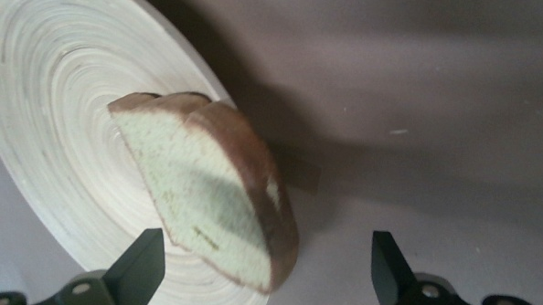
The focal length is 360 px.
Query: How much farther forward along the gripper's pointing direction is the bread slice located at <207, 169> than the fingertips? [inches] Answer in a sentence.
Result: It's 0.3 inches.
Query: How much farther forward along the gripper's pointing direction is the plate located at <84, 43> than the fingertips? [inches] Answer in a sentence.
Result: It's 3.4 inches.
Query: In the end effector frame, what up/down move lines me up with the bread slice located at <207, 169>? [inches] Tell me briefly.
Result: 1.2 inches up.
Query: Move the end effector until it points at the plate located at <84, 43> — how far in each direction, sideways and vertical? [inches] Answer in a sentence.
Result: The move is 5.1 inches to the left and 3.8 inches up.
Query: left or right of the jaws: the bread slice located at <207, 169>
Tell me briefly.
Result: Confirmed: left.
